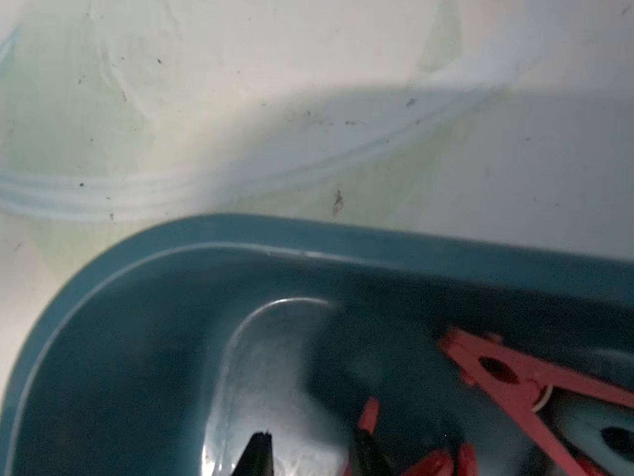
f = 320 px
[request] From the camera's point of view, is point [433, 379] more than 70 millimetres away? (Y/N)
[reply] Y
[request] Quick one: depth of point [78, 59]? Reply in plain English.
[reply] I'd say 147 millimetres.
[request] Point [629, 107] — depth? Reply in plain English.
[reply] It's 111 millimetres away.
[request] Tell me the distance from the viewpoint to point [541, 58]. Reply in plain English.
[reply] It's about 116 millimetres away.
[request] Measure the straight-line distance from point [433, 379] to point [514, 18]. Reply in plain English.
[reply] roughly 119 millimetres
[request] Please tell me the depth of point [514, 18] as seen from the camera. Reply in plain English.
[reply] Roughly 119 millimetres from the viewpoint.
